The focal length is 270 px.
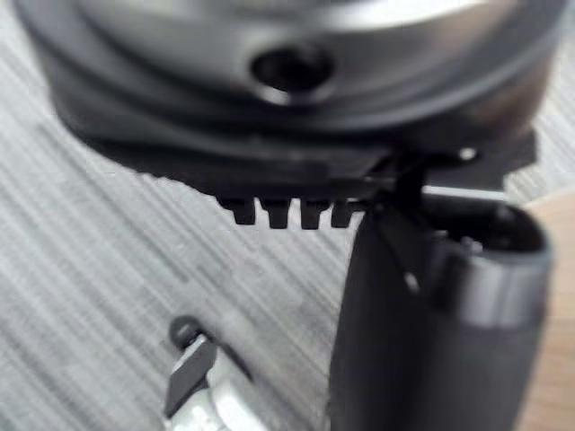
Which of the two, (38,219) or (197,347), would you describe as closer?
(197,347)

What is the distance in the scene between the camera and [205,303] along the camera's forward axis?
0.545 meters

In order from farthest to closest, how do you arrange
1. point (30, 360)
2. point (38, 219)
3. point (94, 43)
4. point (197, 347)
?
point (38, 219), point (30, 360), point (197, 347), point (94, 43)

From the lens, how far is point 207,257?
1.862 ft

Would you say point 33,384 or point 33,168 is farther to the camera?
point 33,168

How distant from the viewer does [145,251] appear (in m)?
0.532

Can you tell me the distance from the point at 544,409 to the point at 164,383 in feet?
2.006

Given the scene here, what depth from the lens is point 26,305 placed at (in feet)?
1.490

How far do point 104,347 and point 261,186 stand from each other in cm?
57.1

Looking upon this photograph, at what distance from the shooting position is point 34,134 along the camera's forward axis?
20.34 inches

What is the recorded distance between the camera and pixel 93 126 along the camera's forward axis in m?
0.056

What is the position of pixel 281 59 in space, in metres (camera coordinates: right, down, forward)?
(-0.003, -0.028, 0.043)

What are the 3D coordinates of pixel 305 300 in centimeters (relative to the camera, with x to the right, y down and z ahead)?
(1.3, 15.6, 61.5)

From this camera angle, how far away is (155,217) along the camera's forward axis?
0.552 metres

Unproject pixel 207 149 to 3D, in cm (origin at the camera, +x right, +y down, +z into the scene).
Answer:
(-1.7, -1.5, 4.9)

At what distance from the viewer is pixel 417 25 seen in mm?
40

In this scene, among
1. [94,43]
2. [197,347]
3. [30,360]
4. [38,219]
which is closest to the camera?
[94,43]

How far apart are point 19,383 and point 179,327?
0.258 meters

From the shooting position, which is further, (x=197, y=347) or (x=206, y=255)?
(x=206, y=255)

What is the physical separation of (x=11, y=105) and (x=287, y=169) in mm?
773

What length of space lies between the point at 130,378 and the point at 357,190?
0.584m

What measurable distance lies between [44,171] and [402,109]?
0.695 metres

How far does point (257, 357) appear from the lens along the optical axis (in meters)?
0.552
